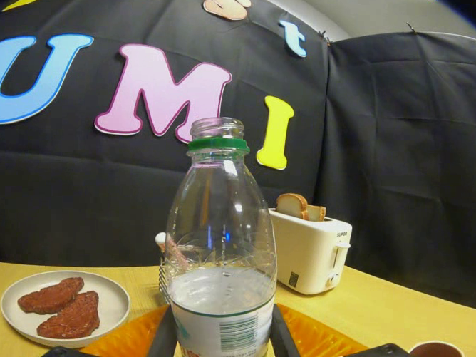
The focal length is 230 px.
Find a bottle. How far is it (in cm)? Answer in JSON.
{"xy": [219, 241], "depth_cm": 10.1}
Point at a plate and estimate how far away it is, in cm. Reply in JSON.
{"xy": [112, 316], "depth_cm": 25.8}
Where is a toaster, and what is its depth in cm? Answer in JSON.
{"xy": [311, 241], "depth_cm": 39.6}
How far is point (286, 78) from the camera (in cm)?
75.0
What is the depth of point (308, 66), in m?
0.836
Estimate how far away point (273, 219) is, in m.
0.482
